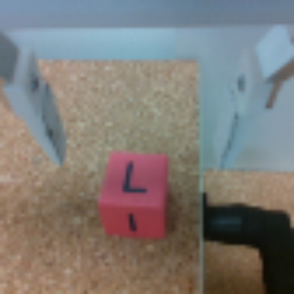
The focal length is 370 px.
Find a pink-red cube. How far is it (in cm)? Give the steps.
Position in the image: (134, 197)
Edges: (133, 155), (133, 236)
Apparent span = 236 - 155 = 81 px
Physical span ~ 4.4 cm
Depth = focal length * physical span / apparent span = 370 * 4.4 / 81 = 20.1 cm
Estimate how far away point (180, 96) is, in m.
0.281
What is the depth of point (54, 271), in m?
0.200
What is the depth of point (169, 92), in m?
0.285
